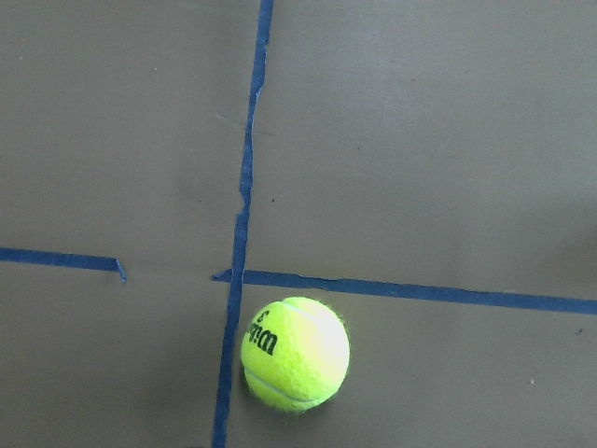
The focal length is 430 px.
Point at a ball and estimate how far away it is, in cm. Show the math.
Position in the image: (295, 350)
Edges: (278, 302), (312, 406)
Span in the image = √((312 - 278)² + (406 - 302)²) = 109 px
Real span ≈ 6.4 cm
Depth = focal length × real span / span in the image = 430 × 6.4 / 109 = 25.2 cm
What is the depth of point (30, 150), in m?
0.334
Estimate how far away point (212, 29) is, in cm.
33.5
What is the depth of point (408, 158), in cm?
31.9
